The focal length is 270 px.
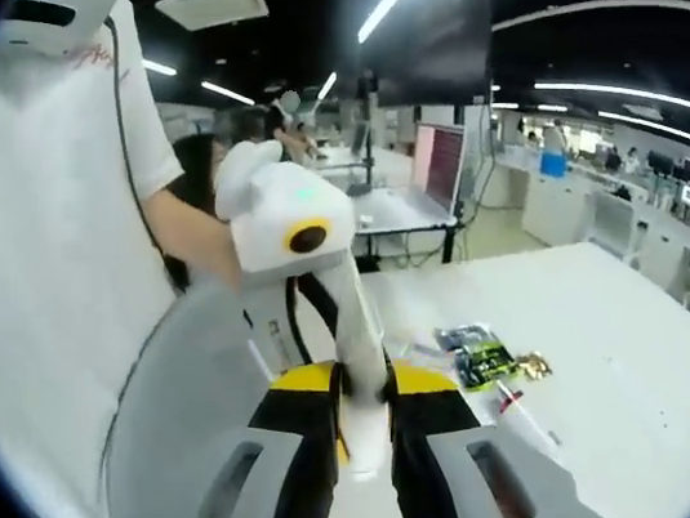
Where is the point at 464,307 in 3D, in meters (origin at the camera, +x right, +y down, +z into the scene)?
(0.267, 0.112, 0.565)

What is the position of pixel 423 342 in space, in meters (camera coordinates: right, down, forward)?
(0.146, 0.159, 0.484)

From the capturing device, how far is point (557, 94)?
10.308 feet

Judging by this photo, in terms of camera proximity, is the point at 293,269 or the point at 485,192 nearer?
the point at 293,269

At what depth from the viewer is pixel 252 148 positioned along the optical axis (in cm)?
15.4

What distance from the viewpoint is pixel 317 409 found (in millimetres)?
78

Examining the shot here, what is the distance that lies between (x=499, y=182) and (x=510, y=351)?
139.47 inches

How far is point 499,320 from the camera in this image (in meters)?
0.511

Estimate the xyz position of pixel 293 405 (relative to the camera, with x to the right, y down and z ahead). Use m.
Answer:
(-0.018, 0.048, 0.080)

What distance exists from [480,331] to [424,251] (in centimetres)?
181.1

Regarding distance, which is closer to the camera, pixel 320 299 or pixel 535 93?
pixel 320 299

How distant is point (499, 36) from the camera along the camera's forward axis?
244.3 cm

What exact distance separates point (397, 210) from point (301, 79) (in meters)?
4.474

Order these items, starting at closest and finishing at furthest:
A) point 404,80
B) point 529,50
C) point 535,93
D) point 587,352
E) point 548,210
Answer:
1. point 587,352
2. point 404,80
3. point 548,210
4. point 529,50
5. point 535,93

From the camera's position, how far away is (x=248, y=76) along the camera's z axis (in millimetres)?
3995

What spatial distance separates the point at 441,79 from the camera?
20.08 inches

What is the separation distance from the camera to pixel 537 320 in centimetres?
49.0

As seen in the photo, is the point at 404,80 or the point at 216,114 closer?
the point at 404,80

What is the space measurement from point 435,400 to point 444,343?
1.449 feet

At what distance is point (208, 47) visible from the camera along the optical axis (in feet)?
9.190

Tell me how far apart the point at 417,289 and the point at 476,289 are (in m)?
0.154

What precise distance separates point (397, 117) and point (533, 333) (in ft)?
16.960

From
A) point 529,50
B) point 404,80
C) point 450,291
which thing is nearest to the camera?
point 450,291
